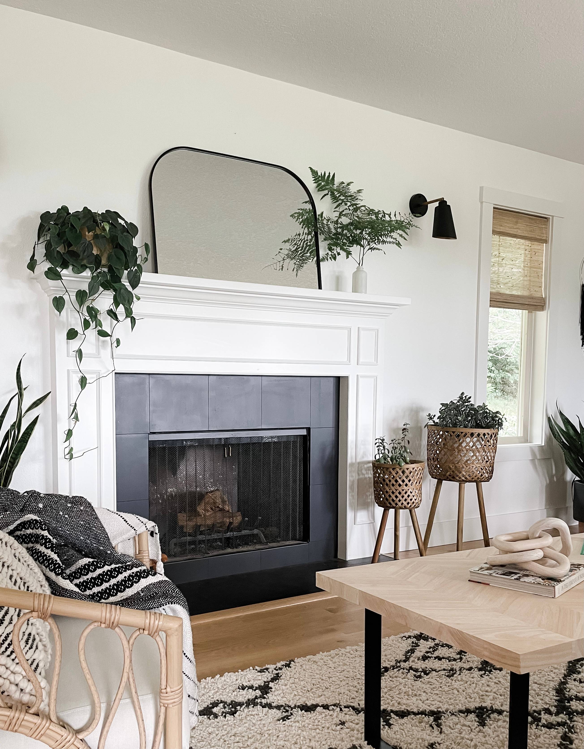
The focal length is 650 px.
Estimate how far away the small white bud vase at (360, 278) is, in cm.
334.2
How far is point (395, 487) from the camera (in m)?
3.188
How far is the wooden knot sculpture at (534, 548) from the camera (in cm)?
174.8
